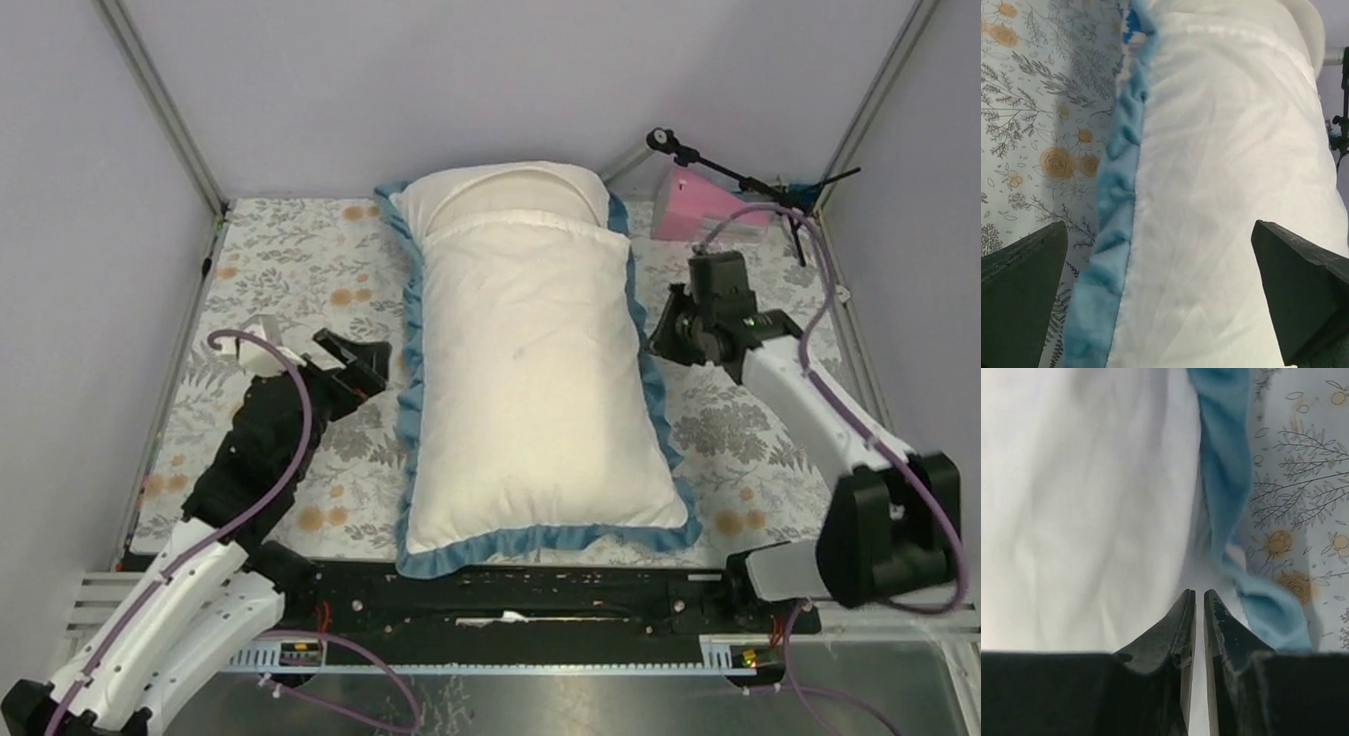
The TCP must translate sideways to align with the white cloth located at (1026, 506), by 13.5 centimeters to the left.
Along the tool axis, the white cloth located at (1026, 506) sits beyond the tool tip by 11.1 centimeters.
